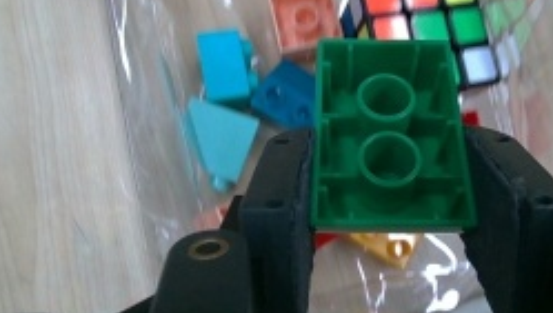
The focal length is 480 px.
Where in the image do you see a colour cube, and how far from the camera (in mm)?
(445, 16), 202 mm

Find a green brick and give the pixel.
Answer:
[389,136]

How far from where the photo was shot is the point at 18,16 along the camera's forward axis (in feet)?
0.81

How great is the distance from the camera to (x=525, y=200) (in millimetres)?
65

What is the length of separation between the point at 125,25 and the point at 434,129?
0.650 ft

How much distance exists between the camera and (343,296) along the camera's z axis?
0.788ft

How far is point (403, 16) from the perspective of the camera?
0.659 feet

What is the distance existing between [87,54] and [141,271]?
0.11 meters

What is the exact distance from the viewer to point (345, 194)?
0.287 feet

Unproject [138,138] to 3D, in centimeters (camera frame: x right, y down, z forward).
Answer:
(-6.5, -0.9, 24.3)

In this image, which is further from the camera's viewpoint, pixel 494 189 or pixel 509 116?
pixel 509 116

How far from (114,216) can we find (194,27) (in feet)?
0.33

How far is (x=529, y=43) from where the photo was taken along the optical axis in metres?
0.27

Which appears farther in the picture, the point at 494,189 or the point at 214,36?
the point at 214,36

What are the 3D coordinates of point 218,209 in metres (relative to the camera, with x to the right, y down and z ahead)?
(-0.027, 0.025, 0.240)

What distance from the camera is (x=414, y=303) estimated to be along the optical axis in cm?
24.2

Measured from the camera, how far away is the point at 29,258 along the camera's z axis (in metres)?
0.23

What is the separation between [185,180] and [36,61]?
0.295ft

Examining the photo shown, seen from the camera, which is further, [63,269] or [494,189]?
[63,269]
